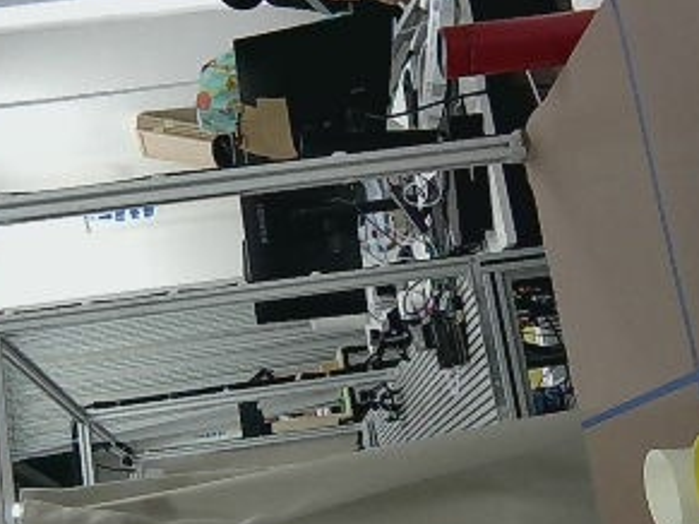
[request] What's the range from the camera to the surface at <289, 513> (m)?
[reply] 1.93 m
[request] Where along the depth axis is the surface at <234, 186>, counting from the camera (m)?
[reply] 1.48 m
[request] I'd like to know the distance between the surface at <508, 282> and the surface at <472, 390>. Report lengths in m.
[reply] 0.26 m
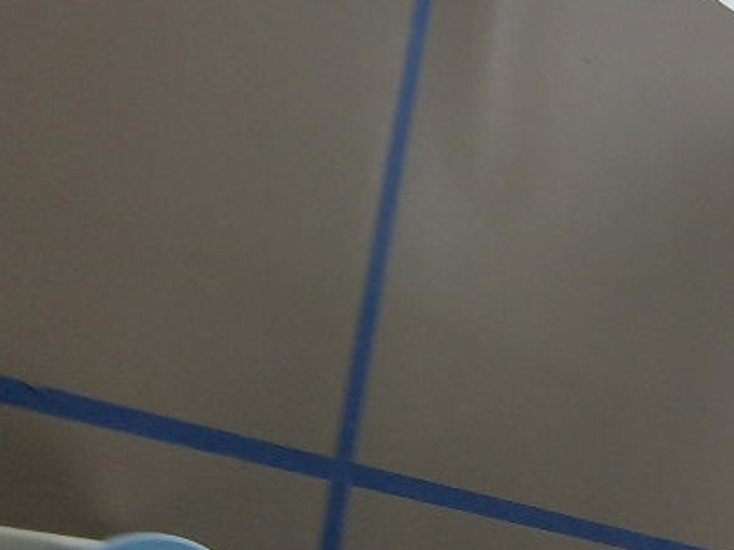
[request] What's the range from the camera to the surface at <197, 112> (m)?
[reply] 0.40 m
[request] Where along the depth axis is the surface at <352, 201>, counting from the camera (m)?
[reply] 0.43 m
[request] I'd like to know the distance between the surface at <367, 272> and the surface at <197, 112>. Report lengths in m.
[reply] 0.11 m
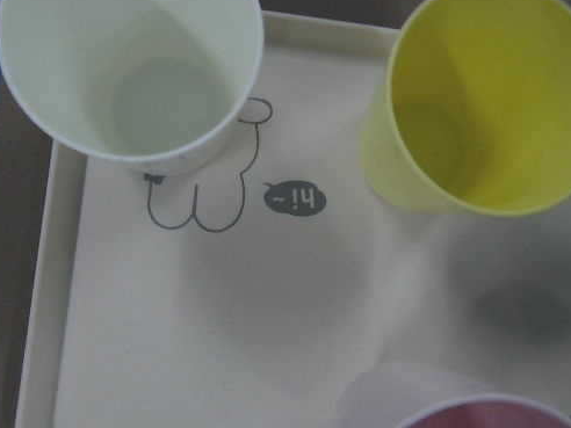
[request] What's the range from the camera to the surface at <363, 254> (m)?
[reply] 0.25 m
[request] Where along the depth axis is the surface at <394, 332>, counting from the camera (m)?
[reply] 0.24 m
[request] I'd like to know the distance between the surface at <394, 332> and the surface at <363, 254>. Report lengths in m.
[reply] 0.04 m
